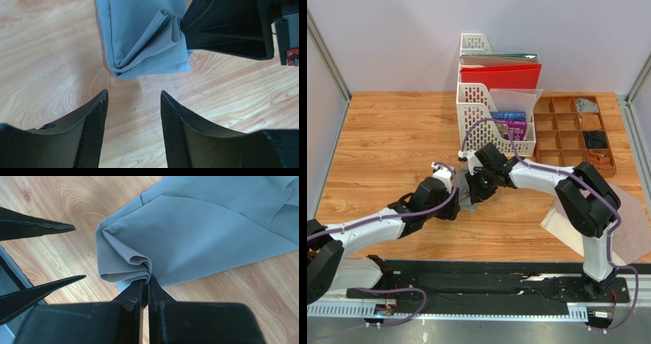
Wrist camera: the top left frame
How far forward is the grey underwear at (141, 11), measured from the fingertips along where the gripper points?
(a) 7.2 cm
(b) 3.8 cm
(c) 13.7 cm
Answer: (a) 7.2 cm
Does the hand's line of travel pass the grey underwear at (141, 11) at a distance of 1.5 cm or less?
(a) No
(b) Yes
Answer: (a) No
